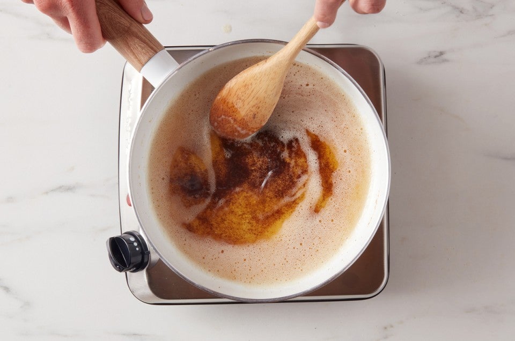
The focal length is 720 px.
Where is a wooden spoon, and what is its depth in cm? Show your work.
Pixel: (256, 90)
Opposite edges: (219, 134), (315, 20)
Span in the image = √((315 - 219)² + (134 - 20)²) = 149 px
True span ≈ 11.5 cm
Depth = focal length × true span / span in the image = 720 × 11.5 / 149 = 55.6 cm
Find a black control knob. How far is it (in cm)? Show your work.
Pixel: (128, 252)
Opposite edges: (107, 241), (148, 262)
Span in the image = √((148 - 107)² + (262 - 241)²) = 46 px
True span ≈ 3.7 cm
Depth = focal length × true span / span in the image = 720 × 3.7 / 46 = 57.9 cm
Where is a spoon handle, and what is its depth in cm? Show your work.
Pixel: (299, 41)
Opposite edges: (284, 60), (316, 20)
Span in the image = √((316 - 284)² + (60 - 20)²) = 51 px
True span ≈ 3.7 cm
Depth = focal length × true span / span in the image = 720 × 3.7 / 51 = 52.2 cm
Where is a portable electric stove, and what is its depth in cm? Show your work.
Pixel: (176, 287)
Opposite edges: (109, 239), (384, 124)
Span in the image = √((384 - 109)² + (239 - 124)²) = 298 px
True span ≈ 24.8 cm
Depth = focal length × true span / span in the image = 720 × 24.8 / 298 = 59.9 cm
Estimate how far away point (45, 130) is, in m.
0.652
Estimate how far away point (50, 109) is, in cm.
65.2
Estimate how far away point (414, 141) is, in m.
0.644
